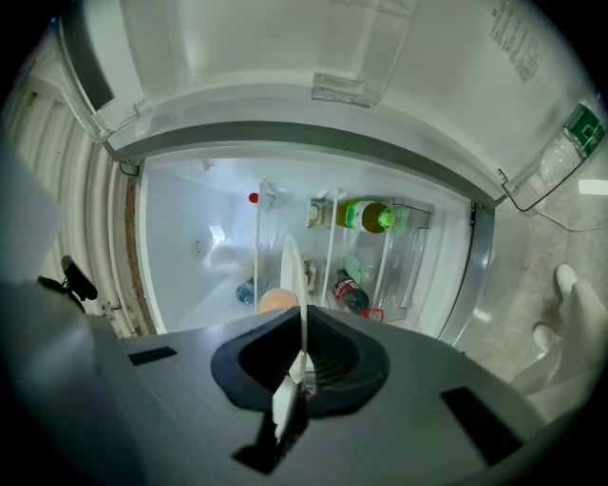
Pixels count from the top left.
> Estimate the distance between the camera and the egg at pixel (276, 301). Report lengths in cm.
12.9 centimetres
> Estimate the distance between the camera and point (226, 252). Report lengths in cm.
46.7 centimetres
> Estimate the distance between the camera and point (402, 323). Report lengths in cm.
39.9 centimetres
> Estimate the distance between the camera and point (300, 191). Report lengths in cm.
45.6 centimetres
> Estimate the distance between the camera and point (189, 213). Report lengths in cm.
34.7 centimetres
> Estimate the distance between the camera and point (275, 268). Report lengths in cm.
67.3 centimetres
